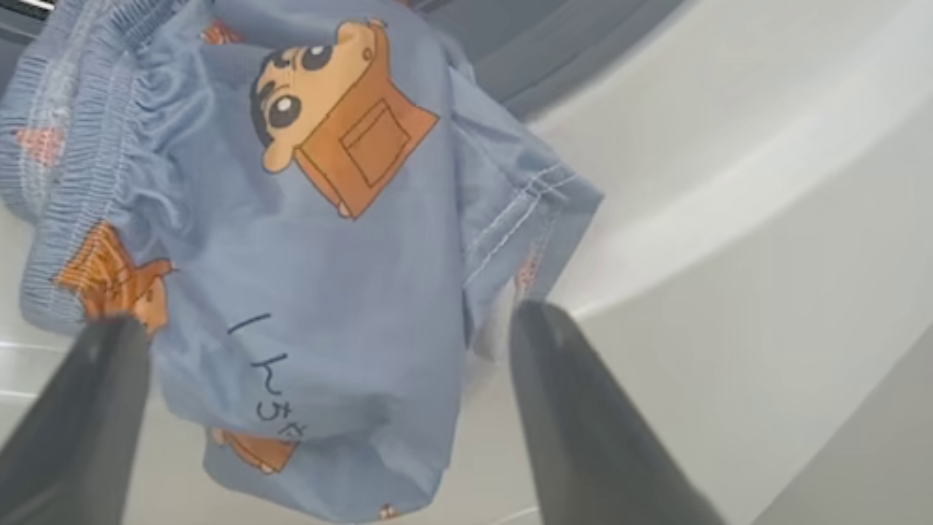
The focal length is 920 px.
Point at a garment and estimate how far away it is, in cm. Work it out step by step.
Pixel: (275, 178)
Endpoints: (26, 264), (520, 127)
Size in the image = √((520 − 26)² + (264 − 127)²) = 513 px
Real size ≈ 13.5 cm
Depth = focal length × real size ÷ size in the image = 920 × 13.5 ÷ 513 = 24.2 cm
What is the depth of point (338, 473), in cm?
25.5
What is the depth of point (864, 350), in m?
0.357
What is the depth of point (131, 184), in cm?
24.0
